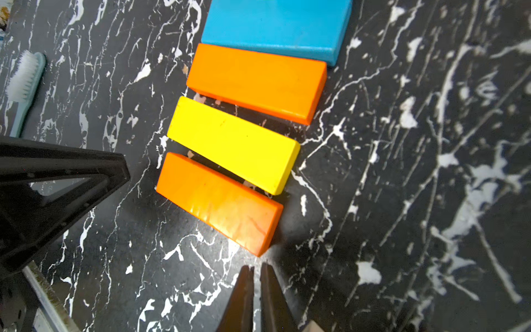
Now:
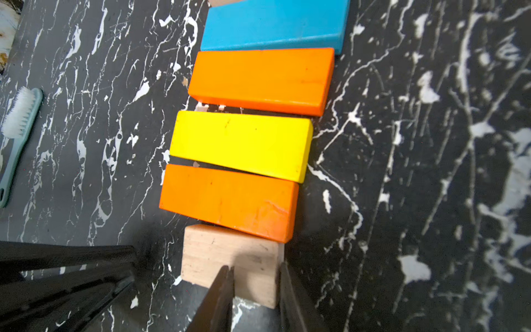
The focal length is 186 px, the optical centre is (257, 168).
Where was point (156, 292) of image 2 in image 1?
[148, 263]
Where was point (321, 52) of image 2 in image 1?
[314, 64]
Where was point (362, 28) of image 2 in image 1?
[358, 42]
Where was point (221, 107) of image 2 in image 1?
[217, 102]
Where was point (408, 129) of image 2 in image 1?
[384, 149]
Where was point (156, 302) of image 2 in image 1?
[148, 272]
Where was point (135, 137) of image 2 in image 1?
[135, 118]
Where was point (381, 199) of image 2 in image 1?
[350, 210]
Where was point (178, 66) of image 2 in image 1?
[180, 52]
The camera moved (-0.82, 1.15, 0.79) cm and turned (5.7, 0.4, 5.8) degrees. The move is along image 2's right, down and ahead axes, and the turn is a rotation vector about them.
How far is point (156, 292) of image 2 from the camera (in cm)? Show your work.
Same point in image 1: (148, 263)
Lens distortion: small, but non-square pixels can throw off triangulation
Depth: about 13.2 cm
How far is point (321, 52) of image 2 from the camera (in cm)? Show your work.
Same point in image 1: (314, 64)
Lens distortion: small, but non-square pixels can throw off triangulation
Depth: about 9.3 cm
